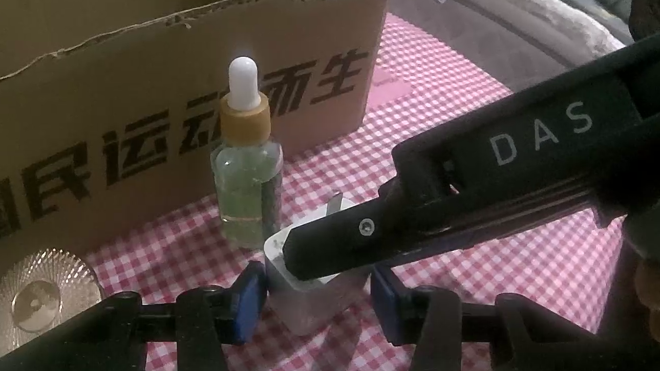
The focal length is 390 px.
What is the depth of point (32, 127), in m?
0.11
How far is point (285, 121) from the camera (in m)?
0.21
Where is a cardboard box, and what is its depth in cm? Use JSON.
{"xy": [165, 90], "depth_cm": 14.5}
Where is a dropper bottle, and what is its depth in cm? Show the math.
Location: (247, 177)
Opposite edges: (212, 152), (283, 156)
Size in pixels = √((283 − 212)² + (156 − 152)²) = 71 px
Real size ≈ 3.0 cm
Depth = focal length × real size / size in pixels = 390 × 3.0 / 71 = 16.5 cm
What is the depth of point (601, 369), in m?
0.05
